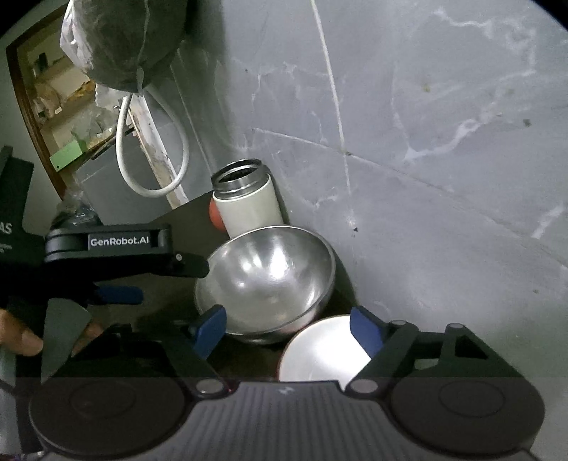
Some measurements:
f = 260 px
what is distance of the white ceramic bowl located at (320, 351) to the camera About 17 cm.
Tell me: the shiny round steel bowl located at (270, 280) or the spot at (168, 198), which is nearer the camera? The shiny round steel bowl located at (270, 280).
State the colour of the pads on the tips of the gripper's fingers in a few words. Dark blue
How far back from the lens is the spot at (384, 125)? About 11 cm.
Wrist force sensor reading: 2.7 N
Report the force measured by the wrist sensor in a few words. 2.7 N
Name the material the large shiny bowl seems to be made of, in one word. Metal
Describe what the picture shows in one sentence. A hand-held gripper with blue-tipped fingers is held near a shiny metal bowl, a smooth white object and a pale flask, beside a grey marbled wall.
